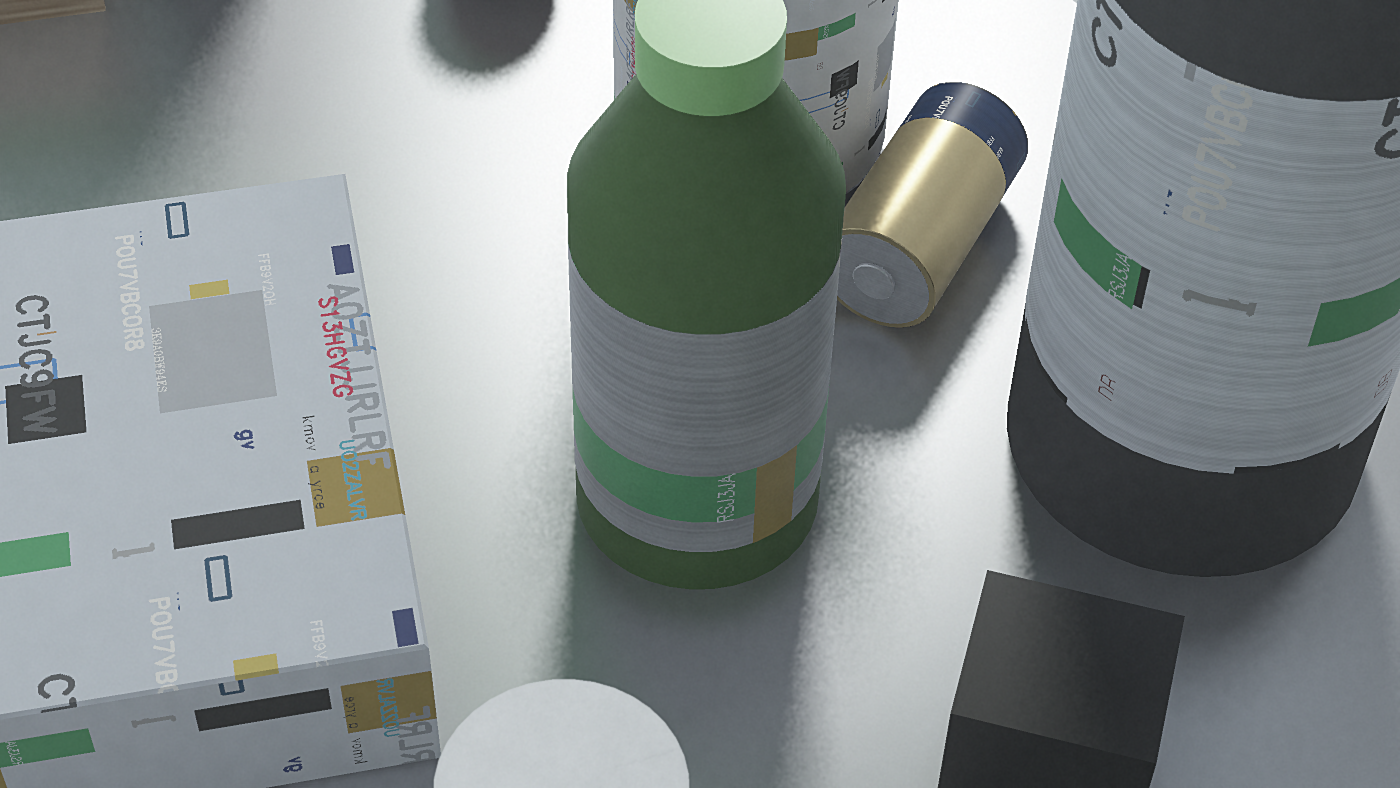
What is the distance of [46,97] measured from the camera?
702 millimetres

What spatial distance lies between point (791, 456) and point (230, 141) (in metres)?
0.207

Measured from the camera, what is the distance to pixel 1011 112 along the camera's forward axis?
0.663 m

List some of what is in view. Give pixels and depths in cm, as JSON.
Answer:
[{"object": "battery", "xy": [927, 202], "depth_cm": 63.8}, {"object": "bottle", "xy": [703, 300], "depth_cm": 52.1}]

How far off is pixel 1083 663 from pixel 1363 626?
3.80 inches

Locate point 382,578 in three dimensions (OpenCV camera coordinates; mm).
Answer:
(-68, 40, 545)

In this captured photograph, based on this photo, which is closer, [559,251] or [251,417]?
[251,417]

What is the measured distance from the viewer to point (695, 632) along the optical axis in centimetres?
59.2

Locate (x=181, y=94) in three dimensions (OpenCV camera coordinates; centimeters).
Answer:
(-14.3, -8.3, 70.4)

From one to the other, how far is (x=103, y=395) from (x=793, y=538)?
163mm

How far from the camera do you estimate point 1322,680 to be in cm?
58.6

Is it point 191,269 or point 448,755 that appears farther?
point 191,269

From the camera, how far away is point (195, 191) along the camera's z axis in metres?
0.680

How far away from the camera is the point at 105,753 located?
0.539 meters

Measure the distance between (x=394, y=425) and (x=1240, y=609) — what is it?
0.688 ft

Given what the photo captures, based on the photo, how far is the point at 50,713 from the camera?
0.524 metres

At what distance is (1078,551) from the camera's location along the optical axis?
1.997 feet

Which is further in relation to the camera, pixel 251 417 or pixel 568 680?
pixel 251 417
